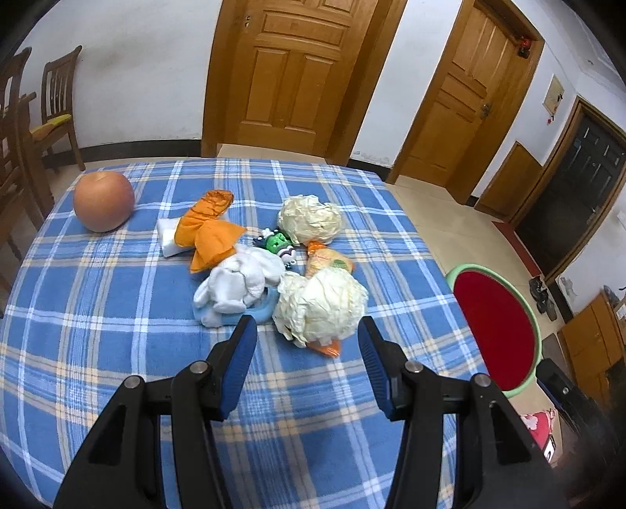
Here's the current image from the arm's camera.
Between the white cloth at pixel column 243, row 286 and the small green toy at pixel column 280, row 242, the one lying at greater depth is the small green toy.
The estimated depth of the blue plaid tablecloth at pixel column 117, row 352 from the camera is 132 mm.
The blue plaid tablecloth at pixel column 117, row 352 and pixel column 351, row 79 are 1743 mm apart.
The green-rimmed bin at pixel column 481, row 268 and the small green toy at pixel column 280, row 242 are 369 mm apart.
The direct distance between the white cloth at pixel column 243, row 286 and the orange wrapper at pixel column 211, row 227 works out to 50 mm.
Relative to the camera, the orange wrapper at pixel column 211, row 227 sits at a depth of 170 mm.
